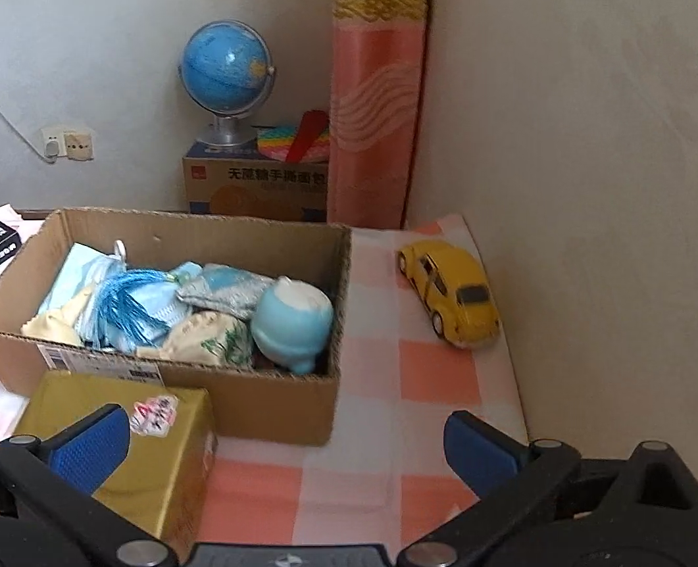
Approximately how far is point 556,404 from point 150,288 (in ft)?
0.87

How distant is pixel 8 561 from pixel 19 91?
148.6 centimetres

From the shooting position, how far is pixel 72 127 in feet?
3.85

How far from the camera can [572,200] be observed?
26.9 centimetres

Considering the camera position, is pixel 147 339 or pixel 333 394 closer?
pixel 333 394

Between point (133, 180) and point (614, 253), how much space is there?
1325mm

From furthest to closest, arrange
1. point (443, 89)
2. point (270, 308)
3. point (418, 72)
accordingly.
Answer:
point (418, 72), point (443, 89), point (270, 308)

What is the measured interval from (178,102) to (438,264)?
1035 millimetres

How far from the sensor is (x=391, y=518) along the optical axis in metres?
0.24

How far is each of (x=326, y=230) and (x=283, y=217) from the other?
30.30 inches

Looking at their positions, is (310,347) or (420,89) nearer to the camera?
(310,347)

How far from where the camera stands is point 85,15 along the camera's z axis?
98.4 cm

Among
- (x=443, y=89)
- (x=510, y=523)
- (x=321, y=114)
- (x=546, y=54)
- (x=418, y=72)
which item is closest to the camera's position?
(x=510, y=523)

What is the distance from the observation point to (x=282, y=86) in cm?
113.8

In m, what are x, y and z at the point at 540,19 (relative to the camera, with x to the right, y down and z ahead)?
(0.143, -0.188, 0.298)

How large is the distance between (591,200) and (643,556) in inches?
9.11

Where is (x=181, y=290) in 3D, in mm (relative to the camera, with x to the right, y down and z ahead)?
(-106, 4, 300)

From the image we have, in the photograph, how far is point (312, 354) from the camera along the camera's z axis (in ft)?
0.88

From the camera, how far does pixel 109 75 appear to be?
1.09 meters

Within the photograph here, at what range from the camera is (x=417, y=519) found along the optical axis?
240mm

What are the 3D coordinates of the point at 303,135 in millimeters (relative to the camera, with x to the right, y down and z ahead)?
(-98, -339, 1083)

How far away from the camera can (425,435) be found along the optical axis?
0.938ft

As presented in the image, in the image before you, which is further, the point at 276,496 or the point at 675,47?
the point at 276,496
